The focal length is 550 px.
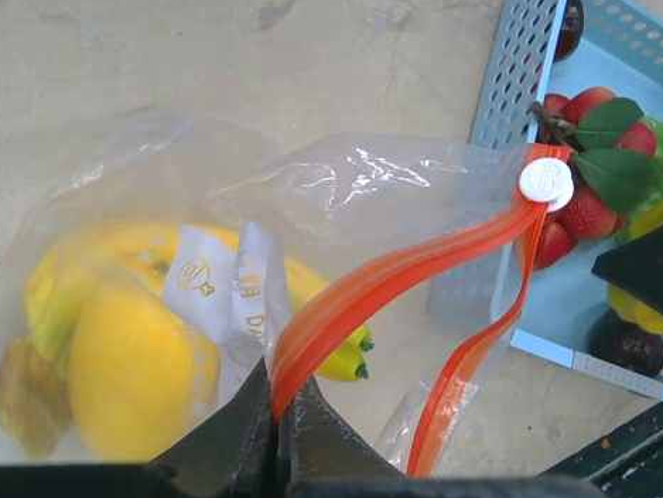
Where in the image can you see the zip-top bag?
(321, 183)

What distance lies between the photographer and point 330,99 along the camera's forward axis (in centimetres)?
37.7

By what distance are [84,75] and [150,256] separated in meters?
0.132

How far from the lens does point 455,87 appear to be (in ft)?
1.374

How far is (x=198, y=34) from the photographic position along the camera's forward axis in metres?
0.347

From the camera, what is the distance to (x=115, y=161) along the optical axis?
1.047ft

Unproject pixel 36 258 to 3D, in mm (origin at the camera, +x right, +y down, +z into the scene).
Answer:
(-163, 5, 296)

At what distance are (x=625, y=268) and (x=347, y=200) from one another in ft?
0.574

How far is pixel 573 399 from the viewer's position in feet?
1.416

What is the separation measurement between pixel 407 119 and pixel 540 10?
10.9cm

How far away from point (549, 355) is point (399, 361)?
0.099 m

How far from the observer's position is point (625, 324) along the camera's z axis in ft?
1.362

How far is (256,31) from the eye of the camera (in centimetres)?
36.3

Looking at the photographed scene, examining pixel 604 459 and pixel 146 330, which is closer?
pixel 146 330

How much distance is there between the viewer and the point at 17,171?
29.8 centimetres

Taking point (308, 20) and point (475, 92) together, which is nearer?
point (308, 20)

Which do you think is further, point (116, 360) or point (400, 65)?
point (400, 65)

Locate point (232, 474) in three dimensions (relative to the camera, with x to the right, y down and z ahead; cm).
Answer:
(-1.3, 3.0, 7.0)
